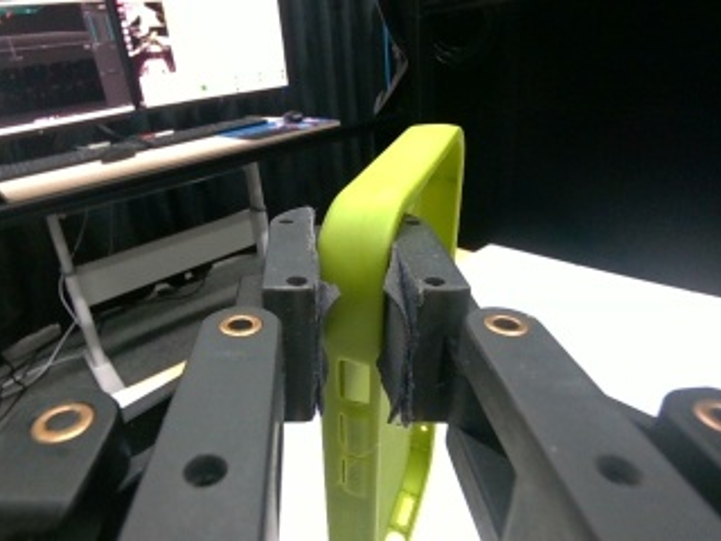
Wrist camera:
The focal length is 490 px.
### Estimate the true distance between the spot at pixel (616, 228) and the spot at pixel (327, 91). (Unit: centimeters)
approx. 165.7 centimeters

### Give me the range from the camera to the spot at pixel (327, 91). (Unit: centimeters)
approx. 248.8 centimeters

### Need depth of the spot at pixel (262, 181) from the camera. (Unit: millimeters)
approx. 2417 millimeters

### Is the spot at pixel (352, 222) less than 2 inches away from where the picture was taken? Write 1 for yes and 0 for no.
0

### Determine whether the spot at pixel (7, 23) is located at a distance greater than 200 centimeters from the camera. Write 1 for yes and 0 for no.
0

